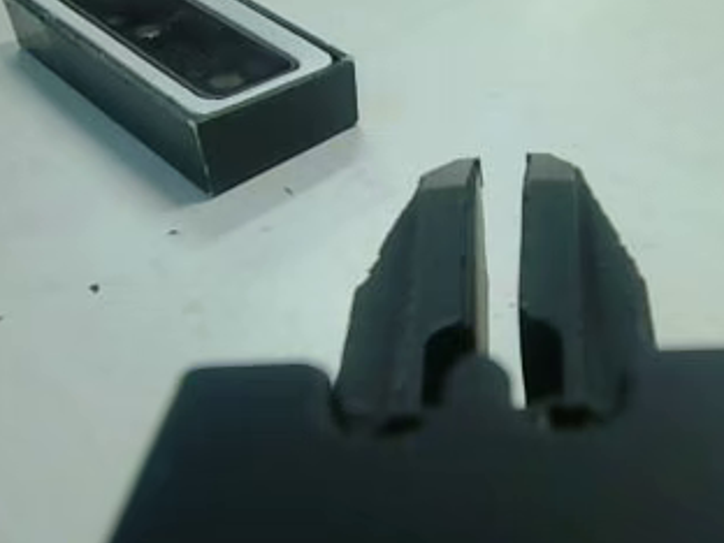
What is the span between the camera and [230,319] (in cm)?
15.6

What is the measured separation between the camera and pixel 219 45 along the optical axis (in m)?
0.20

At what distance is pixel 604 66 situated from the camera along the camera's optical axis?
0.22 meters

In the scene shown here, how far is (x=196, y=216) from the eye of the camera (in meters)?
0.18

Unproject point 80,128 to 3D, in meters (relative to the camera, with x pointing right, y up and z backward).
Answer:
(-0.077, 0.040, -0.207)

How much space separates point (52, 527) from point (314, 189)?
92 mm

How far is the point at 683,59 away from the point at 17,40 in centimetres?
22.5

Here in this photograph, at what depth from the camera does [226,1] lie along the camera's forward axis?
0.21 m

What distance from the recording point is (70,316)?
0.16m

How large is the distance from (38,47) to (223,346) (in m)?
0.13

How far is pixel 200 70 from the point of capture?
18.7 centimetres

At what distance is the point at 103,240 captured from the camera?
17.5 cm

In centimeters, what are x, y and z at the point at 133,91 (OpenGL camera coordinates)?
(-5.7, 4.6, -18.7)

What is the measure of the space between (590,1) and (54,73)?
0.19 m

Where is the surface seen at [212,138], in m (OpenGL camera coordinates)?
(-0.035, 0.032, -0.174)

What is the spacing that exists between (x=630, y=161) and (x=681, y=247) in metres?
0.04

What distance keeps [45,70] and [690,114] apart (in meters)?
0.20

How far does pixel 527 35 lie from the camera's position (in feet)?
0.79
